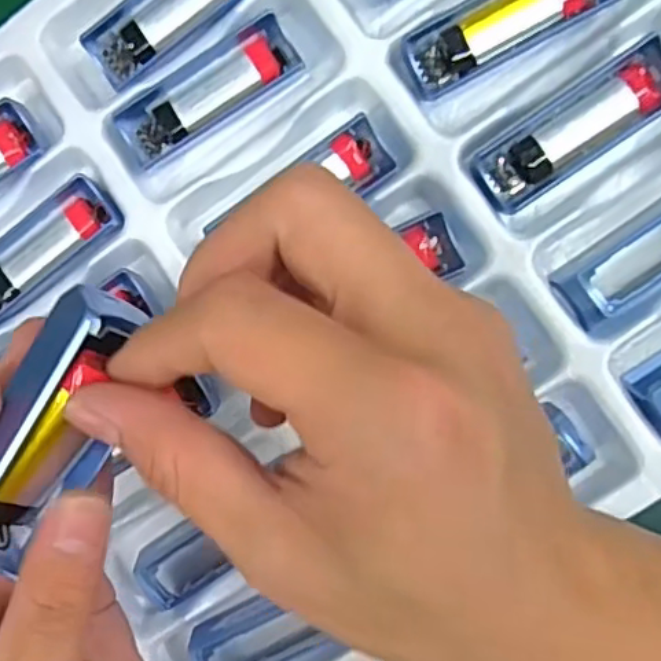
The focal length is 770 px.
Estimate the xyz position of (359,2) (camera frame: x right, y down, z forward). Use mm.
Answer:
(11, -140, 331)

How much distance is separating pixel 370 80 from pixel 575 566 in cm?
20.9

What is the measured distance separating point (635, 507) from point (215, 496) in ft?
0.667

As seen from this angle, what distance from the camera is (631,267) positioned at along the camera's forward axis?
1.059 feet

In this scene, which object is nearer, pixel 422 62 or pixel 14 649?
pixel 14 649

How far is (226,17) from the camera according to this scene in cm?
31.9

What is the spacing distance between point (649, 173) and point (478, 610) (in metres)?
0.222

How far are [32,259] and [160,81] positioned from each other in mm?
95

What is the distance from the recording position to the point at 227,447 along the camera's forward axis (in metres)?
0.169

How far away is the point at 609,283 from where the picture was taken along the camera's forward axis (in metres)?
0.326

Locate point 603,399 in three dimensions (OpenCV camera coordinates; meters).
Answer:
(0.103, 0.026, 0.309)

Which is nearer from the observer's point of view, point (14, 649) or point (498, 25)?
point (14, 649)

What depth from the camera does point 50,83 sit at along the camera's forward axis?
1.061ft

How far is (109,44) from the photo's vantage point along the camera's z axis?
0.325 metres

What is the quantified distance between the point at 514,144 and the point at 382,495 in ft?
0.688

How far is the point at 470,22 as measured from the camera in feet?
1.020

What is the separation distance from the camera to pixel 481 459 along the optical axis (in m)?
0.149

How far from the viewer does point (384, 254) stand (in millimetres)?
158

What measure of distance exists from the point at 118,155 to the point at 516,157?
0.164 m

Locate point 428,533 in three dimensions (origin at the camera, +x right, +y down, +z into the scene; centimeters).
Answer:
(1.7, 3.7, 14.5)

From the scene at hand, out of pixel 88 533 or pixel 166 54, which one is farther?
pixel 166 54
